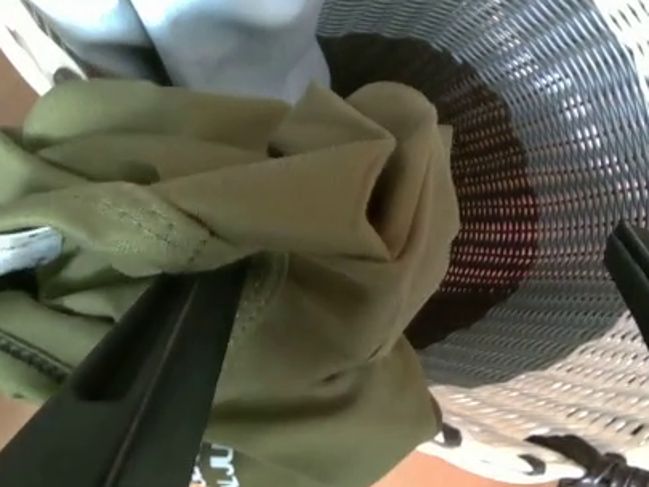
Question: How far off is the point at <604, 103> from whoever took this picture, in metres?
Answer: About 0.475 metres

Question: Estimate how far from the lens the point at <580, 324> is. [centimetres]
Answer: About 42.4 centimetres

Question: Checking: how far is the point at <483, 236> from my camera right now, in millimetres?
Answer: About 643 millimetres

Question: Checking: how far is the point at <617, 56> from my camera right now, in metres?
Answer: About 0.437 metres

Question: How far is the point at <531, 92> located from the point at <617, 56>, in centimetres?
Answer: About 10.3 centimetres

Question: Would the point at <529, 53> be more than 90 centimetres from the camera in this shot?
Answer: No

